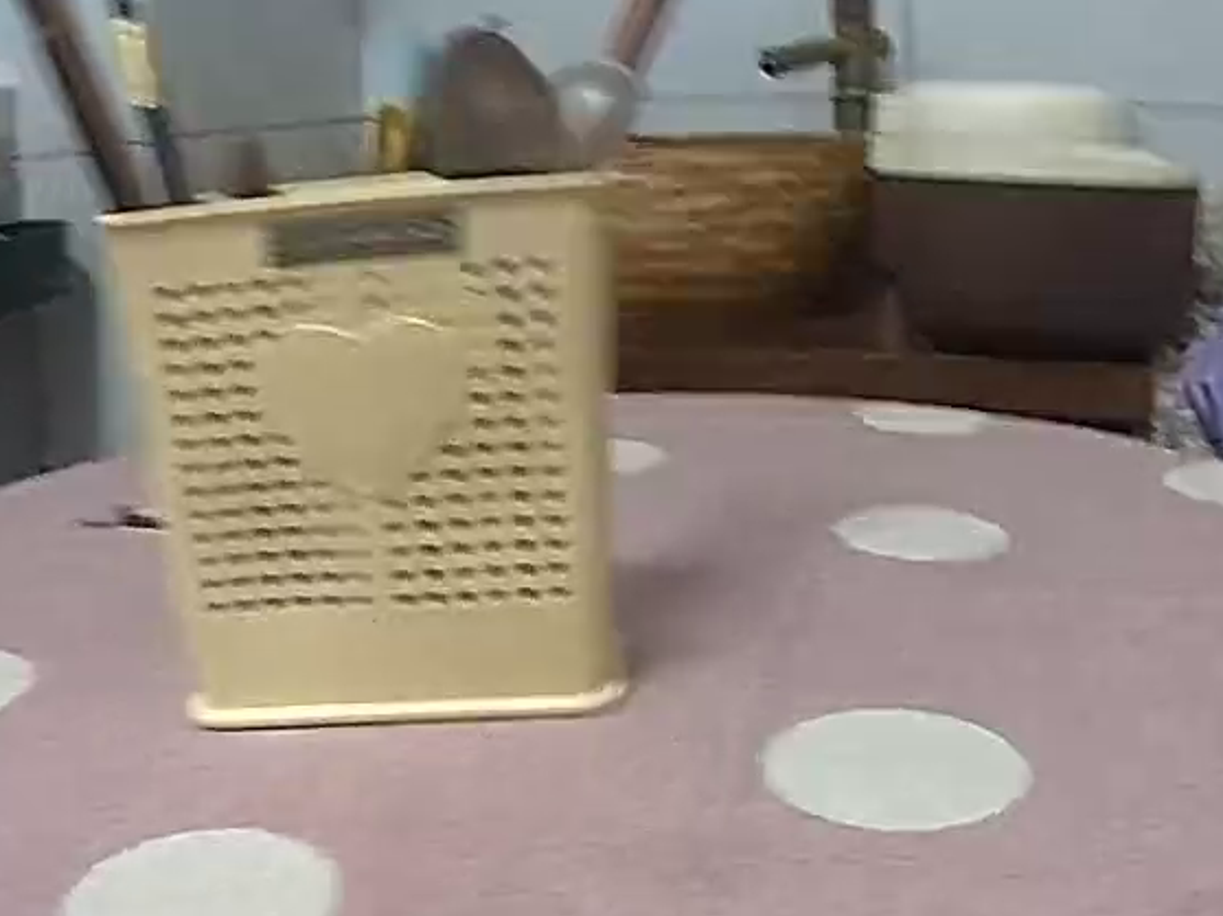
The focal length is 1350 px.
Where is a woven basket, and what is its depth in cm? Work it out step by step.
Position in the image: (719, 218)
Edge pixels: (737, 139), (737, 310)
Size in pixels = 310 - 139 = 171 px
Actual size ≈ 12.8 cm
Depth = focal length · actual size / size in pixels = 1350 · 12.8 / 171 = 101.1 cm
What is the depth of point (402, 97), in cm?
137.7
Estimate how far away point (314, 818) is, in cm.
33.9
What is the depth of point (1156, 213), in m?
0.812
